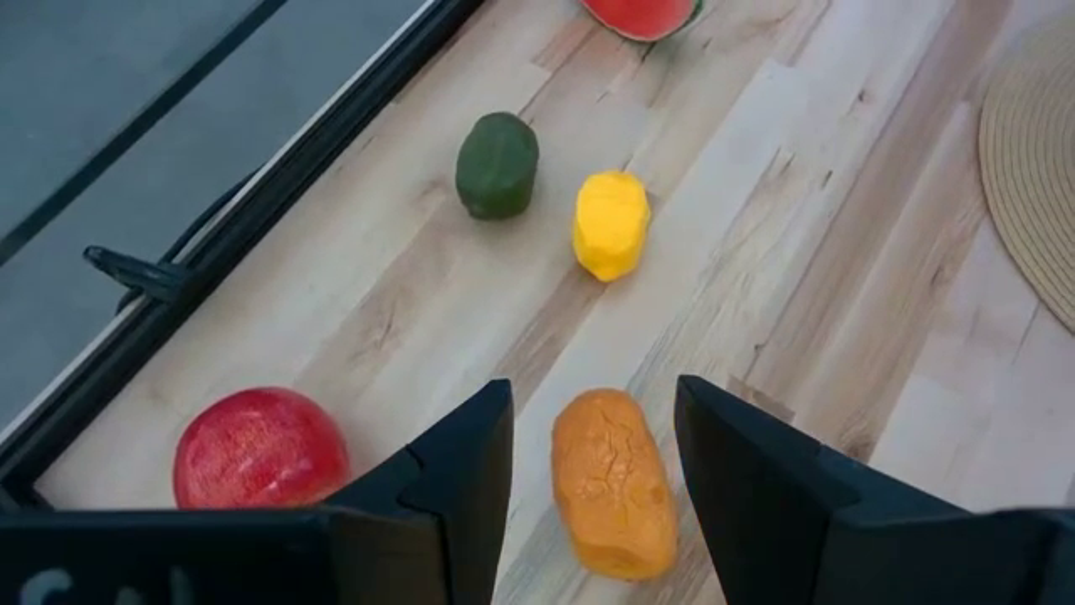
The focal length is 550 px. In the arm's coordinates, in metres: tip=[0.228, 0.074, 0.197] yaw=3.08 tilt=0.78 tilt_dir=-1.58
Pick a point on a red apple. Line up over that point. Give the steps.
Red apple: pixel (261, 452)
Where the gripper would land: (587, 490)
Gap right in the image ≈ -0.154 m
Gap up in the image ≈ 0.018 m
Image right, in the arm's axes = (cos(yaw), sin(yaw)) = (cos(3.08), sin(3.08)) = (-0.998, 0.062)
Image up, in the arm's axes = (-sin(yaw), cos(yaw)) = (-0.062, -0.998)
Move = gap right × image right + gap up × image up = -0.154 × (-0.998, 0.062) + 0.018 × (-0.062, -0.998) = (0.153, -0.028) m
Goal = tip + move = (0.228, 0.074) + (0.153, -0.028) = (0.381, 0.046) m
Length of the move = √(0.153² + (-0.028)²) = 0.156 m
Already lined up (within 0.02 m)? 0.156 ≥ 0.02, so no
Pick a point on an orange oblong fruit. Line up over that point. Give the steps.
Orange oblong fruit: pixel (613, 484)
Where the gripper would land: (587, 490)
Gap right in the image ≈ 0.013 m
Gap up in the image ≈ 0.003 m
Image right, in the arm's axes = (cos(yaw), sin(yaw)) = (cos(3.08), sin(3.08)) = (-0.998, 0.062)
Image up, in the arm's axes = (-sin(yaw), cos(yaw)) = (-0.062, -0.998)
Move = gap right × image right + gap up × image up = 0.013 × (-0.998, 0.062) + 0.003 × (-0.062, -0.998) = (-0.013, -0.002) m
Goal = tip + move = (0.228, 0.074) + (-0.013, -0.002) = (0.215, 0.072) m
Length of the move = √((-0.013)² + (-0.002)²) = 0.013 m
Already lined up (within 0.02 m)? 0.013 < 0.02, so yes
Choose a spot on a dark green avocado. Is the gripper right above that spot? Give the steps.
Dark green avocado: pixel (498, 163)
Where the gripper would land: (587, 490)
Gap right in the image ≈ -0.047 m
Gap up in the image ≈ 0.196 m
Image right, in the arm's axes = (cos(yaw), sin(yaw)) = (cos(3.08), sin(3.08)) = (-0.998, 0.062)
Image up, in the arm's axes = (-sin(yaw), cos(yaw)) = (-0.062, -0.998)
Move = gap right × image right + gap up × image up = -0.047 × (-0.998, 0.062) + 0.196 × (-0.062, -0.998) = (0.035, -0.199) m
Goal = tip + move = (0.228, 0.074) + (0.035, -0.199) = (0.263, -0.125) m
Length of the move = √(0.035² + (-0.199)²) = 0.202 m
Lined up (within 0.02 m)? 0.202 ≥ 0.02, so no
